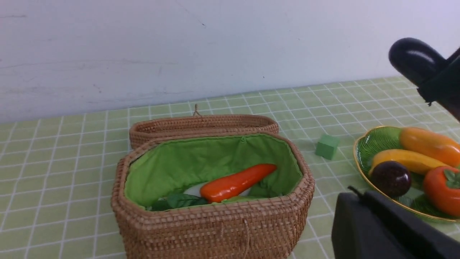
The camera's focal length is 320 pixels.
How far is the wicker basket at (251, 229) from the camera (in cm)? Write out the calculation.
Actual size ≈ 25.7 cm
Edges: (112, 194), (313, 194)
Size in the image = 313 - 112 = 201 px
Distance from the camera = focal length × actual size / size in the image = 320 × 25.7 / 201 = 40.9 cm
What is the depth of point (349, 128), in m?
0.754
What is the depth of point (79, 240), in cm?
49.3
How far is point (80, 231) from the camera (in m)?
0.505
